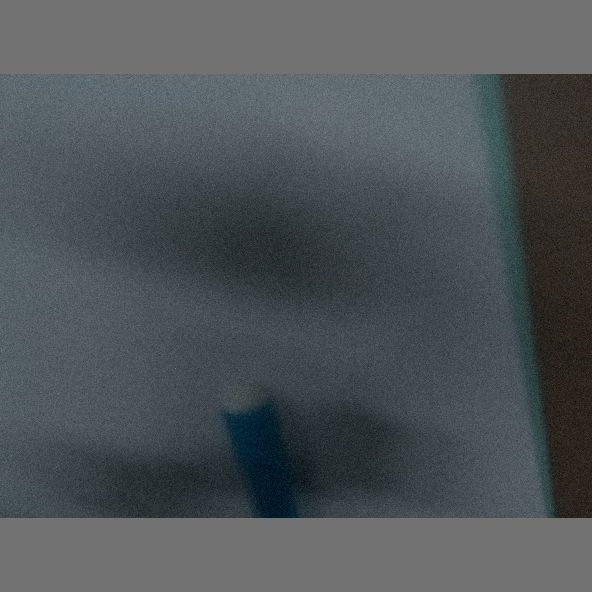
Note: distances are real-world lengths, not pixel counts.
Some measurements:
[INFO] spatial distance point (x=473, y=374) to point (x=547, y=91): 8.9 cm
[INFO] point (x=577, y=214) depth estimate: 20.1 cm
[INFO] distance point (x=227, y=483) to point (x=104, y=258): 9.0 cm
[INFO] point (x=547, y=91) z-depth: 19.3 cm
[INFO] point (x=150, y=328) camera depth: 20.7 cm
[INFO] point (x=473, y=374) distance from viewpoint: 21.1 cm
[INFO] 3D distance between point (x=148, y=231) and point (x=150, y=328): 3.2 cm
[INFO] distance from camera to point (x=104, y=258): 20.2 cm
